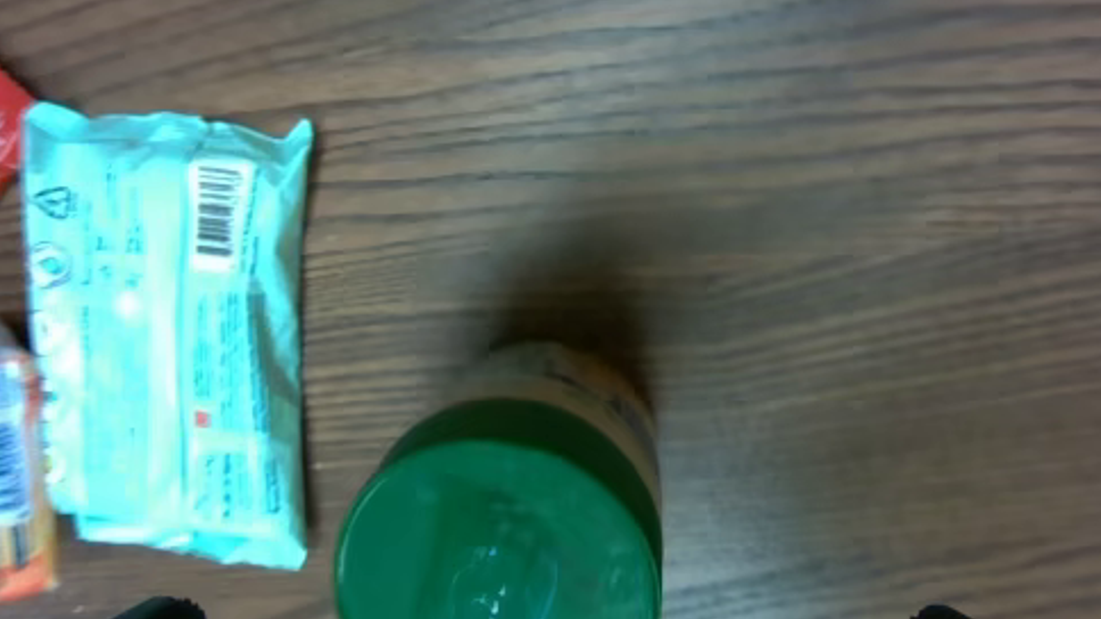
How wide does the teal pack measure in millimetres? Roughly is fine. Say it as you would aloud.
Seventy-two millimetres
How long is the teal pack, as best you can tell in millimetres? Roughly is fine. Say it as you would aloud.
One hundred twenty-six millimetres
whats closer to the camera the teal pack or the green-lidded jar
The green-lidded jar
